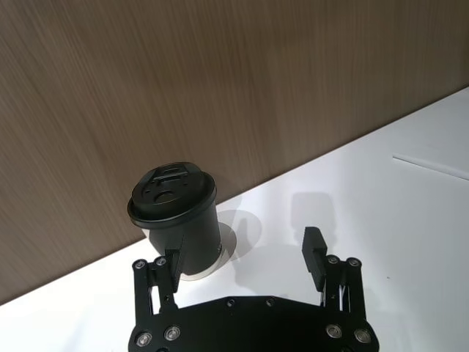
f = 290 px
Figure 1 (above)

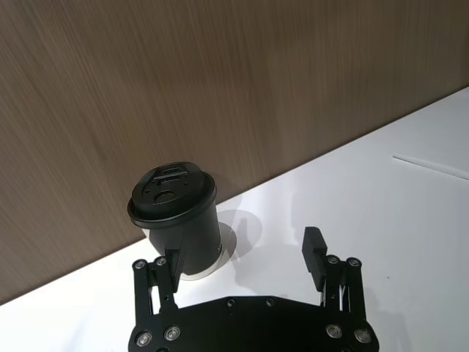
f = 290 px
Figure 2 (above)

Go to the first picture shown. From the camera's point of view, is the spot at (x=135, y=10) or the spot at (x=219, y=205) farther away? The spot at (x=219, y=205).
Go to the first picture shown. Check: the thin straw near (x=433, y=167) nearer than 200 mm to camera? No.
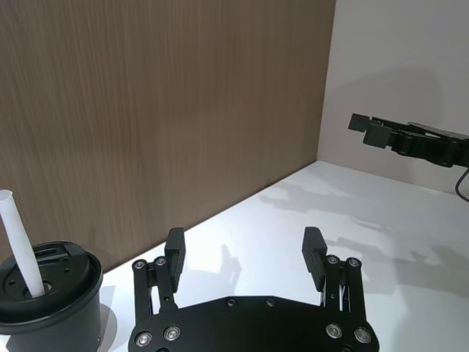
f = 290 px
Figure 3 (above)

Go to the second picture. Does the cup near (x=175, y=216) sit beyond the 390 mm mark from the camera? No.
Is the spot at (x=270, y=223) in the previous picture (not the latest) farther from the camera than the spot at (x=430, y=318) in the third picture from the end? Yes.
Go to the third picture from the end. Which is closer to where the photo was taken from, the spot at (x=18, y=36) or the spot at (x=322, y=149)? The spot at (x=18, y=36).
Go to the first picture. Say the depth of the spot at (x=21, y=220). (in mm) 316 mm.
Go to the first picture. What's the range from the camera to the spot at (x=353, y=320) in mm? 112 mm.
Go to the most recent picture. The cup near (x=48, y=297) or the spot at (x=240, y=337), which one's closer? The spot at (x=240, y=337).
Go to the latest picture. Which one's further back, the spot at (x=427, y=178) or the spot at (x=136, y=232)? The spot at (x=427, y=178).
